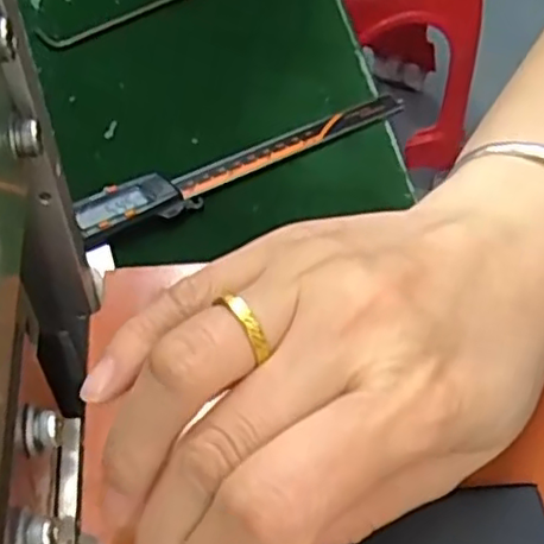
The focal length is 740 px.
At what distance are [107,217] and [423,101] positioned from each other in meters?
1.360

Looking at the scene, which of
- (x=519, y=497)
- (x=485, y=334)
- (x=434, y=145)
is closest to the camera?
(x=485, y=334)

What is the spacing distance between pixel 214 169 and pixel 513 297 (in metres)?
0.265

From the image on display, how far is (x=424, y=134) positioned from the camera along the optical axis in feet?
4.467

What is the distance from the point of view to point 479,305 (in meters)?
0.175

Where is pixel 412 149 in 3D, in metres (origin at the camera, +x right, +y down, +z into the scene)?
(0.256, -0.223, 1.387)

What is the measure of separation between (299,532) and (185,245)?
0.273 meters

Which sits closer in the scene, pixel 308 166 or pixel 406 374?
pixel 406 374

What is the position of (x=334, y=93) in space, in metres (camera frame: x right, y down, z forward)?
(0.039, -0.111, 0.476)

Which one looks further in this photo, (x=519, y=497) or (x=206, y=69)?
(x=206, y=69)

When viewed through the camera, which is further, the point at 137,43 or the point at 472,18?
the point at 472,18

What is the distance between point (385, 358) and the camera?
151 millimetres

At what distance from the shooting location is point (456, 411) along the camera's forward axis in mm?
156

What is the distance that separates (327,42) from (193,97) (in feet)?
0.347

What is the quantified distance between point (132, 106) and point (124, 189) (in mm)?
88

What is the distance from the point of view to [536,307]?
0.185 m

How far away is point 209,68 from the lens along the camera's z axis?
19.52 inches

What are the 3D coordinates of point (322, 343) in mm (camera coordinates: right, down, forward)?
(11, 15, 155)

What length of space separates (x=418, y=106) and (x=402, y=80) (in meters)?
0.067

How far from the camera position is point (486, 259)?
18.5cm

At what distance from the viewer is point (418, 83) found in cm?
163.9

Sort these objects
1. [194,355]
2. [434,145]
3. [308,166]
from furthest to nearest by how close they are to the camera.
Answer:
[434,145] → [308,166] → [194,355]

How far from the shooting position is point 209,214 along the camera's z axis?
407 mm
